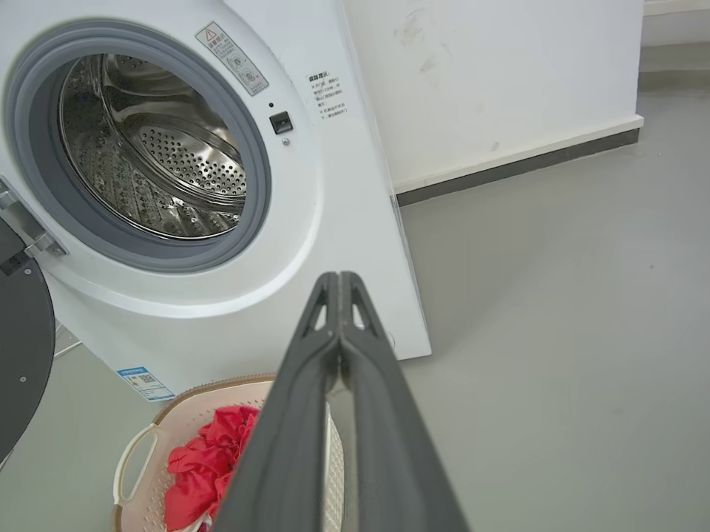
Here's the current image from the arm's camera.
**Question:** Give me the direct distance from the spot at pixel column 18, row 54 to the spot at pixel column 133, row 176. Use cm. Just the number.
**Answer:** 44.7

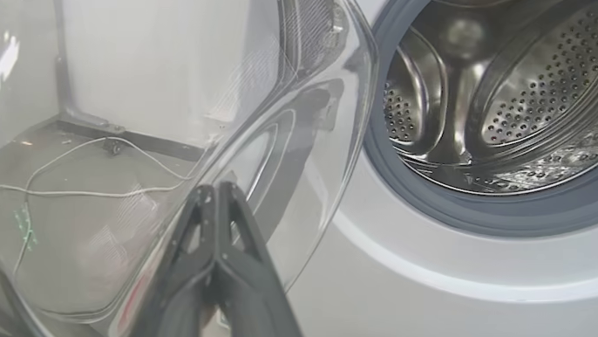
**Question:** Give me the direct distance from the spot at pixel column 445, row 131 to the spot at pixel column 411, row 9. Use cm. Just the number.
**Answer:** 48.4

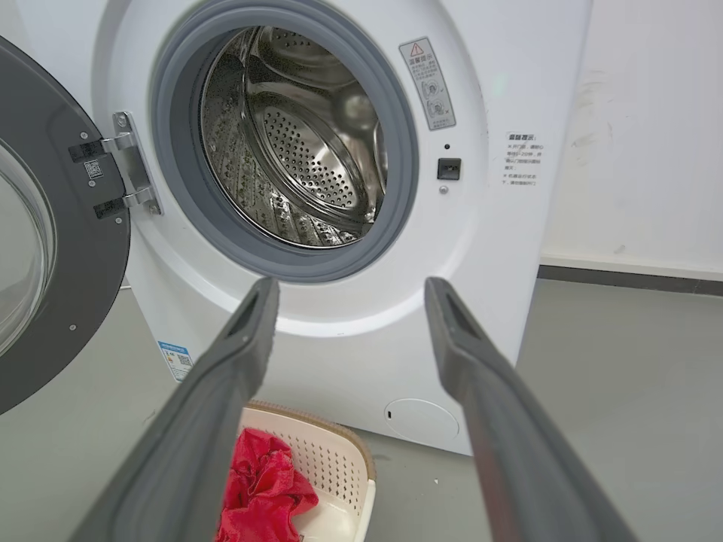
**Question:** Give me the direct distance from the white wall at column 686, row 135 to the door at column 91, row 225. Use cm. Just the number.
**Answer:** 109.2

